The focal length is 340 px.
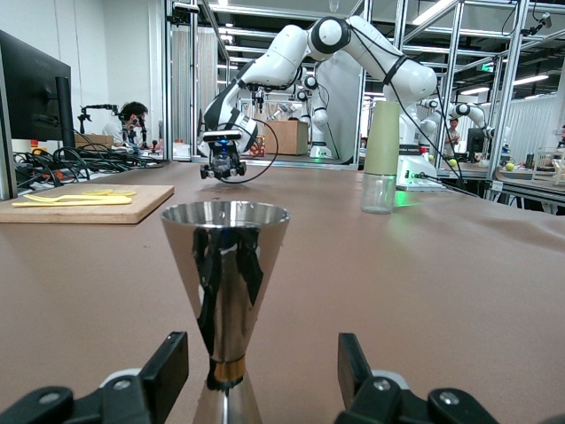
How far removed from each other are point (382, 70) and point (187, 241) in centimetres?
106.7

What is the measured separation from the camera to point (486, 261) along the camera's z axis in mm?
451

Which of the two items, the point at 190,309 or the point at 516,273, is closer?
the point at 190,309

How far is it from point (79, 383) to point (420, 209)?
75.7cm

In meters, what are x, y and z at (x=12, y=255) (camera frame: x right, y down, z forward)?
(-0.306, 0.050, 0.388)

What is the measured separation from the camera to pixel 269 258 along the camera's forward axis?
123 mm

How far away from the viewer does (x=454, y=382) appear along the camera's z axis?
0.211m

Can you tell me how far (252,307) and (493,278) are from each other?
1.216 feet

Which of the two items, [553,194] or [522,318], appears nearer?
[522,318]

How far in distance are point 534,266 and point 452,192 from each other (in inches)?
30.44

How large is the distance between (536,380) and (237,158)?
2.799ft

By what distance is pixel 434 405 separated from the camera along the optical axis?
0.098m

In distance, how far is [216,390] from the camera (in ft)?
0.467

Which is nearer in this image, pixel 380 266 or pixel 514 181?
pixel 380 266

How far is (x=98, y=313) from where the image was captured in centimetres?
27.4

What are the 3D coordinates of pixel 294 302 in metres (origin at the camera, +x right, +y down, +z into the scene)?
(0.010, 0.082, 0.311)

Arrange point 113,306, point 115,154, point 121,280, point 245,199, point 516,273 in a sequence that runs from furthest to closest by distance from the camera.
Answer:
point 115,154 → point 245,199 → point 516,273 → point 121,280 → point 113,306

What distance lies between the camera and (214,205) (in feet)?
0.482

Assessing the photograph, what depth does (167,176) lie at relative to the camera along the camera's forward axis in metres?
1.220

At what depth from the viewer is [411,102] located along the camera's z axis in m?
1.068

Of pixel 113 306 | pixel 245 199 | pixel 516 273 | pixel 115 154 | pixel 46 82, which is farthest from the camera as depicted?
pixel 115 154

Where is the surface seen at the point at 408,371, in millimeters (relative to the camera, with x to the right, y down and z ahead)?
(82, 104, 221)

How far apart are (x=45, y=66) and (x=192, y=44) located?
3.817 feet
